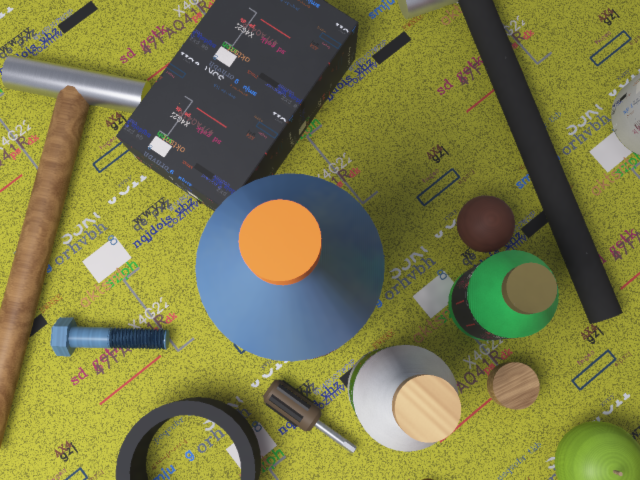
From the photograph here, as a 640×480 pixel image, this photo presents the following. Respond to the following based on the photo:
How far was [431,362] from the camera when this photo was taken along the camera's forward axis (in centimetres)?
42.2

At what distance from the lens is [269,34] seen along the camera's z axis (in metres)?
0.543

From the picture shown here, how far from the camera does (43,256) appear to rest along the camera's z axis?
1.874 ft

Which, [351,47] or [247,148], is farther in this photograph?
[351,47]

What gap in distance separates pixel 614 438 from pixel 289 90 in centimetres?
32.8

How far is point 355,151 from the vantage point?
0.602 meters

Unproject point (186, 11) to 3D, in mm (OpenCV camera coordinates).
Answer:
(-109, -186, 621)

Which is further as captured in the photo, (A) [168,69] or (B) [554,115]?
(B) [554,115]

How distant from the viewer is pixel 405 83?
61.0 cm

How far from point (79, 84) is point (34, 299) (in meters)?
0.167

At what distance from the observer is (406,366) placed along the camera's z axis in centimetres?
40.8

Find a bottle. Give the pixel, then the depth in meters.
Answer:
[287, 257], 0.276 meters

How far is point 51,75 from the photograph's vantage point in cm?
58.5

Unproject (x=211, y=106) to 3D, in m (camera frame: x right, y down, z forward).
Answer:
(-0.076, -0.094, 0.535)

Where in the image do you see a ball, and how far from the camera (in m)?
(485, 223), 0.549 m

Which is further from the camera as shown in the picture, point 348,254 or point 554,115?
point 554,115

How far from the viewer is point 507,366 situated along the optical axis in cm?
55.5

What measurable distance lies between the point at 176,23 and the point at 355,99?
15.9 cm

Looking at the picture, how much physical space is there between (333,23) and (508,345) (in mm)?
272
